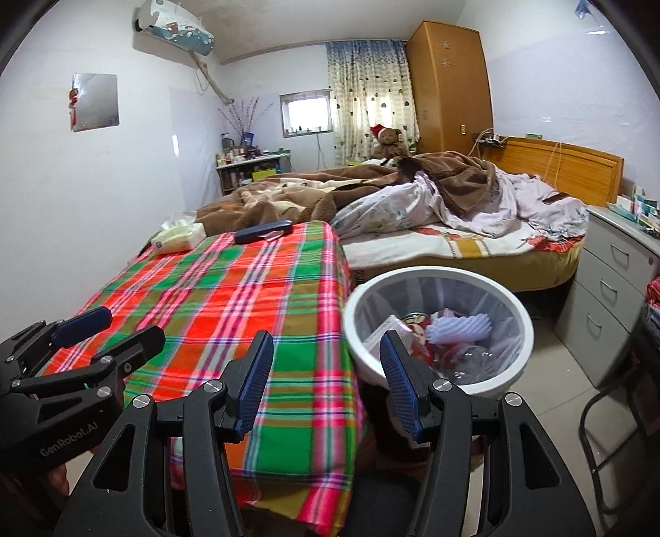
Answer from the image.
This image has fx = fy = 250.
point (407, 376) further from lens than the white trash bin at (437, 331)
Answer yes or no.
No.

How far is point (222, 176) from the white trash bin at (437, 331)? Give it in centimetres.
270

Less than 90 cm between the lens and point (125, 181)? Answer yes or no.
No.

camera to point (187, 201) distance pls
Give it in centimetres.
187

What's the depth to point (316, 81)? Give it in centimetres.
223

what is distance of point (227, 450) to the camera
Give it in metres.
0.16

